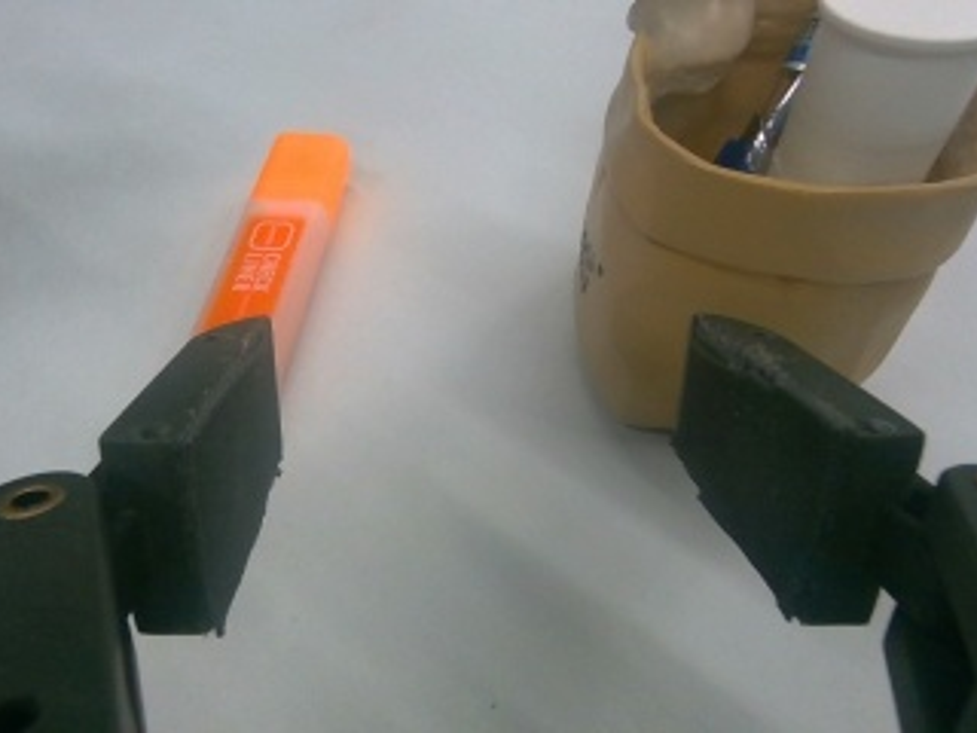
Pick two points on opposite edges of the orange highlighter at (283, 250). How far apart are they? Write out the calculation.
Actual size ≈ 2.5 cm
Opposite edges: (239, 236), (320, 263)
Size in pixels = √((320 - 239)² + (263 - 236)²) = 85 px
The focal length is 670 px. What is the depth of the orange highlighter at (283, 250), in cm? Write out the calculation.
Distance from the camera = focal length · actual size / size in pixels = 670 · 2.5 / 85 = 19.7 cm
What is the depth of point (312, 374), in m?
0.182
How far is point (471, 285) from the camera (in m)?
0.201
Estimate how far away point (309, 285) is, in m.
0.194
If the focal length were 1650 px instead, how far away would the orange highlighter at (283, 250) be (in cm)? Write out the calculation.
Distance from the camera = focal length · actual size / size in pixels = 1650 · 2.5 / 85 = 48.5 cm
